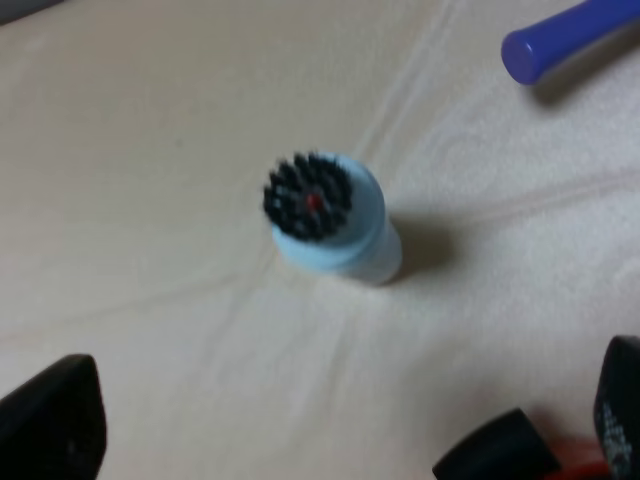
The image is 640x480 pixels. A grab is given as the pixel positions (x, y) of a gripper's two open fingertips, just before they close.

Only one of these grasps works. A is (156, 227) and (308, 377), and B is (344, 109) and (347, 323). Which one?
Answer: B

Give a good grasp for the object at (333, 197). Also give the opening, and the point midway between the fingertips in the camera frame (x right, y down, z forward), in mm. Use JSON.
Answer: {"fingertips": [[259, 274], [407, 170]], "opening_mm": 60, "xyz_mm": [2, -7, 202]}

